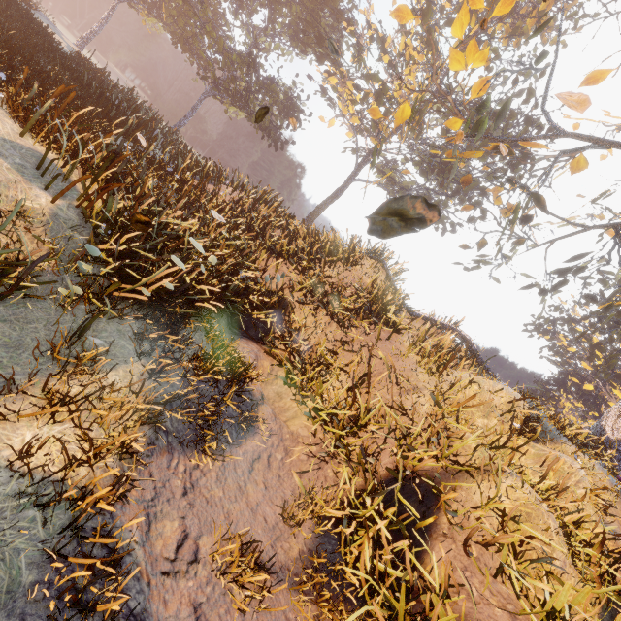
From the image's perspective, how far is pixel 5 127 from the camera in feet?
19.9

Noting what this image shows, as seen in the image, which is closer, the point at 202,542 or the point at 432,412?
the point at 202,542

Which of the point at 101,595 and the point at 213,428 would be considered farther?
the point at 213,428

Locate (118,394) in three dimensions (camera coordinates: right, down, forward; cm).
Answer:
(-273, 119, 442)

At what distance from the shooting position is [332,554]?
526 centimetres

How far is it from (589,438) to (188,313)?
1753 centimetres

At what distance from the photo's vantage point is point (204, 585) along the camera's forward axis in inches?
153

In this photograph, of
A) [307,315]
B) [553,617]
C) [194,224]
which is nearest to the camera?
[553,617]

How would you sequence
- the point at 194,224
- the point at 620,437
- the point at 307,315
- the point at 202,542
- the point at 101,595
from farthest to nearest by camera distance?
1. the point at 620,437
2. the point at 307,315
3. the point at 194,224
4. the point at 202,542
5. the point at 101,595

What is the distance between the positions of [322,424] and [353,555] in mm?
2752

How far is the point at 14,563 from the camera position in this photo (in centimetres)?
249

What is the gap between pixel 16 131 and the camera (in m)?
6.29

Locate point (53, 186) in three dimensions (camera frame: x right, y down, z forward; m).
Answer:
(-4.81, -2.32, 5.82)

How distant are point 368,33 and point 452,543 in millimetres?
29283

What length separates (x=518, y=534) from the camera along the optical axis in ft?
18.6

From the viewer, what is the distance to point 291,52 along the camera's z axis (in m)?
30.0

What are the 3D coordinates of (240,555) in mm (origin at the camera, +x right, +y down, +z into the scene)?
(-966, 3366, 4266)

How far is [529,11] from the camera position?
23.7 m

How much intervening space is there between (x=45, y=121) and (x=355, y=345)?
31.7ft

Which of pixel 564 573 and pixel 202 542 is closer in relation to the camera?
pixel 202 542

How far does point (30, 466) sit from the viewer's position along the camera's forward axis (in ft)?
10.2

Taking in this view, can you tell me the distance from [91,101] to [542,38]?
32.9m

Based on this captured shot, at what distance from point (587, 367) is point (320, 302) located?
118ft
